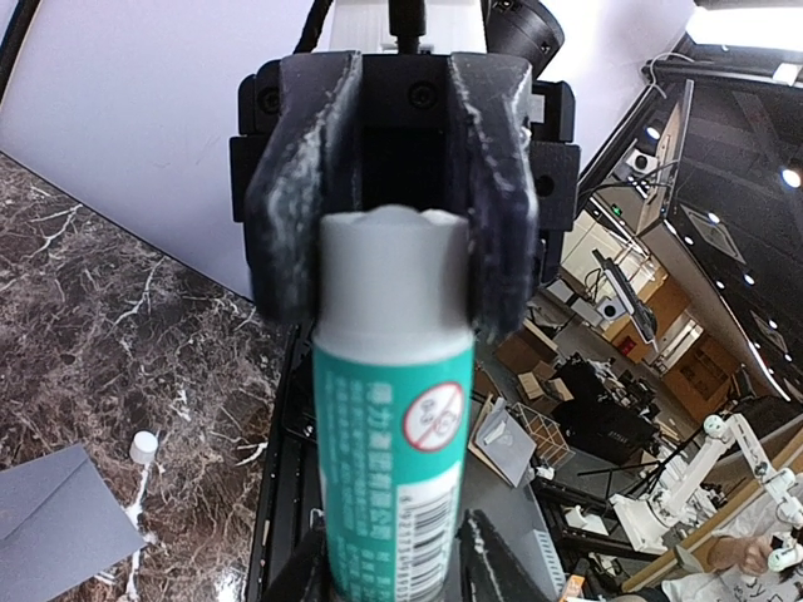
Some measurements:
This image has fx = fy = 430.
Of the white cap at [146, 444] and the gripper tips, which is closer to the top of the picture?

The white cap at [146, 444]

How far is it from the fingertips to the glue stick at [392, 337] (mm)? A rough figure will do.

66 mm

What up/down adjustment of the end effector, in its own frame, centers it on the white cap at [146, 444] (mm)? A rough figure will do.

Down 163 mm

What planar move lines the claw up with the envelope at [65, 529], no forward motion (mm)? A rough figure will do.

Left 252 mm and down 166 mm

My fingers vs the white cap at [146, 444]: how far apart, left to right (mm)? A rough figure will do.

Left 223 mm

